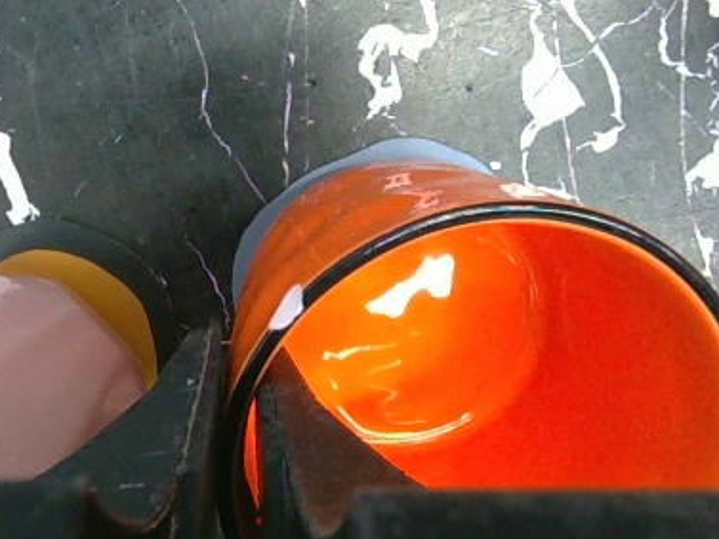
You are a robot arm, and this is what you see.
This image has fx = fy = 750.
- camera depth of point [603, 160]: 20.6 centimeters
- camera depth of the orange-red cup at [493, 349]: 19.3 centimeters
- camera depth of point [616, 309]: 15.7 centimeters
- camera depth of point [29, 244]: 20.0 centimeters
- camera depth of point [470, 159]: 20.2 centimeters
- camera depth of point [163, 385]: 10.8 centimeters
